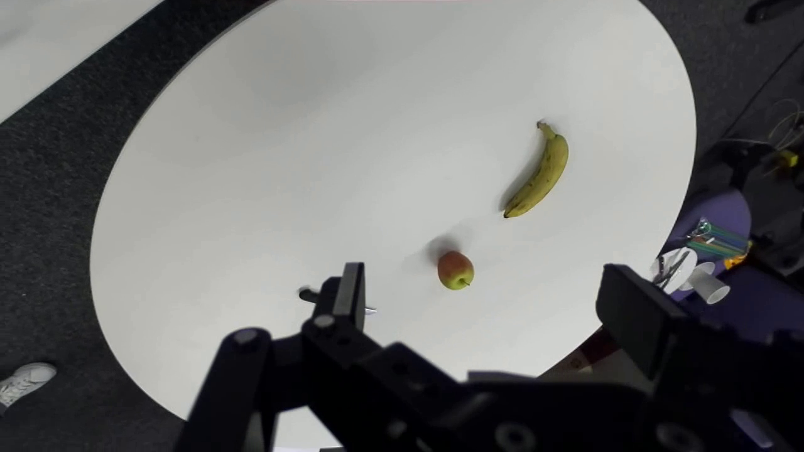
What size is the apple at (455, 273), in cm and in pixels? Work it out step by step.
Real size ≈ 7.1 cm
Endpoints: (455, 251), (455, 289)
Apparent size = 289 - 251 = 38 px
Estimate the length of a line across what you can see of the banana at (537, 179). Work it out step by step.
Real size ≈ 14.7 cm
Endpoints: (525, 212), (555, 134)
Apparent size = sqrt((555 - 525)^2 + (212 - 134)^2) = 84 px
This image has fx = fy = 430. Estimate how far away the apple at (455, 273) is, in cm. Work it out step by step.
Depth = focal length * real size / apparent size = 430 * 7.1 / 38 = 80.3 cm
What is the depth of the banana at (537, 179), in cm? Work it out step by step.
Depth = focal length * real size / apparent size = 430 * 14.7 / 84 = 75.2 cm
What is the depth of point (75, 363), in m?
1.662
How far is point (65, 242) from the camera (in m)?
1.360
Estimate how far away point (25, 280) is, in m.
1.394
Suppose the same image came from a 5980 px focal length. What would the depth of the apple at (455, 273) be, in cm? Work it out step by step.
Depth = focal length * real size / apparent size = 5980 * 7.1 / 38 = 1117.3 cm
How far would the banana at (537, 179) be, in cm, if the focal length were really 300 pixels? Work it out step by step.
Depth = focal length * real size / apparent size = 300 * 14.7 / 84 = 52.5 cm
